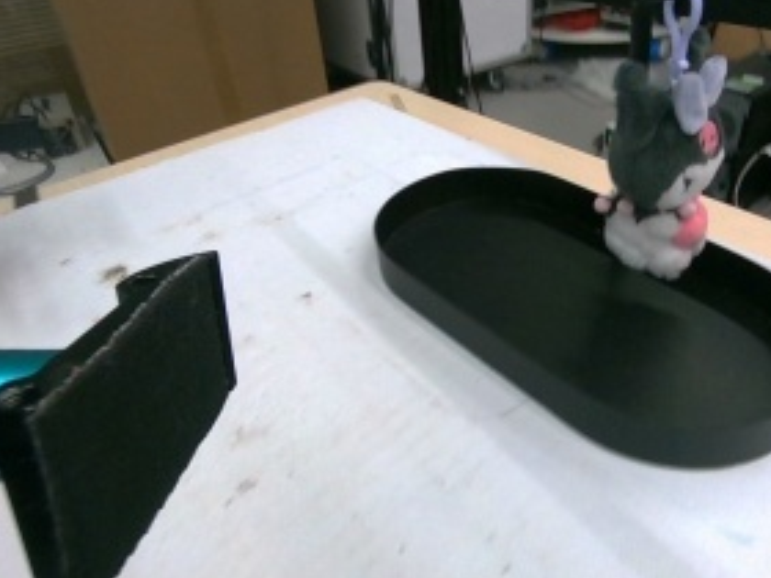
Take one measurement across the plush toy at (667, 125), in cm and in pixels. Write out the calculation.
Actual span ≈ 12.8 cm
Endpoints: (645, 268), (682, 32)
Apparent span = √((682 − 645)² + (268 − 32)²) = 239 px
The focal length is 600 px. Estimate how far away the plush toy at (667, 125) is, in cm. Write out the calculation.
Distance = focal length × actual span ÷ apparent span = 600 × 12.8 ÷ 239 = 32.1 cm
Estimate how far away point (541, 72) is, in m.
2.726
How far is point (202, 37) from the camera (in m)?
1.810
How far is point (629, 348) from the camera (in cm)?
34.3
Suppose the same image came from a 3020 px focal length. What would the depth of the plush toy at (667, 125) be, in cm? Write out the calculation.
Distance = focal length × actual span ÷ apparent span = 3020 × 12.8 ÷ 239 = 161.7 cm
